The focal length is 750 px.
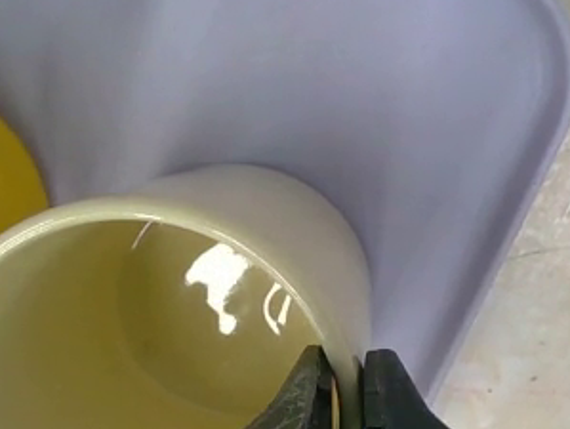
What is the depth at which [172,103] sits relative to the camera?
22.4 centimetres

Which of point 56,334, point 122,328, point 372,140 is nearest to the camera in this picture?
point 56,334

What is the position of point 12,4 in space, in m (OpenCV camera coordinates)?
(-0.076, -0.059, 0.224)

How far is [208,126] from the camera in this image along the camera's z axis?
0.223 m

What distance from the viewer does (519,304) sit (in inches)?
8.82

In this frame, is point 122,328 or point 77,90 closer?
point 122,328

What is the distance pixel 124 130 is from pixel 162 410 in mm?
85

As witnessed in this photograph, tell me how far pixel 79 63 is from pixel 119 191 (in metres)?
0.038

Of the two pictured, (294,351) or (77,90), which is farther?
(77,90)

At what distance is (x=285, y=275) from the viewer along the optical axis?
0.412 feet

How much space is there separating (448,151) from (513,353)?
2.71 inches

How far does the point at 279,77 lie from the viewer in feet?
0.709

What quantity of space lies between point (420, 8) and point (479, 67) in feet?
0.075

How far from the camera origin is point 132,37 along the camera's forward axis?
0.220 m

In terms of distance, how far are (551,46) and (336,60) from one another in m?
0.059

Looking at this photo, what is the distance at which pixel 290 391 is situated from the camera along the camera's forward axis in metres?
0.115

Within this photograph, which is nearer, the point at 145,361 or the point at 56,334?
the point at 56,334

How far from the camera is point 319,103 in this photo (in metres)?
0.216

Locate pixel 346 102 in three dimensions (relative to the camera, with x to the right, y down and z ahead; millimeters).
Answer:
(18, -32, 214)

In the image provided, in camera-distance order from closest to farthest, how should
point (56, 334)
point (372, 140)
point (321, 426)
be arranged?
point (321, 426) < point (56, 334) < point (372, 140)

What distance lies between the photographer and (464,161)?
21.3 centimetres

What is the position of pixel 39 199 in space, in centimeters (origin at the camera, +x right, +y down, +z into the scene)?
(-7.2, -0.4, 23.2)

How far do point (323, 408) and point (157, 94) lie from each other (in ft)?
0.445
